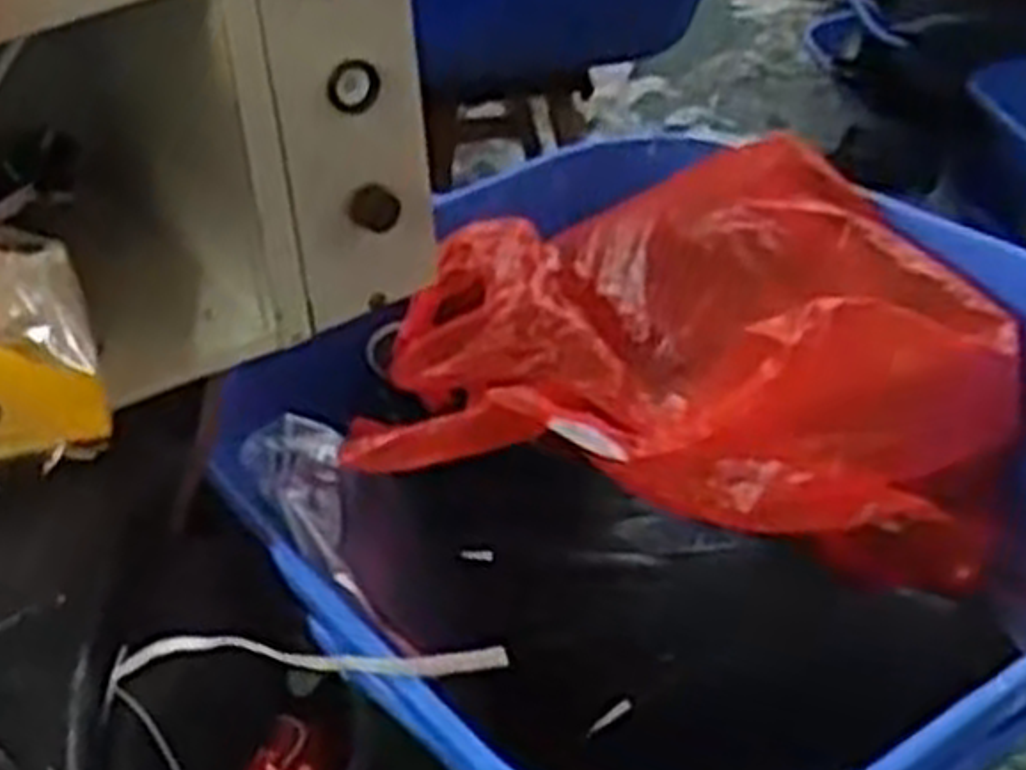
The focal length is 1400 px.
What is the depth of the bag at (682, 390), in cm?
88.2
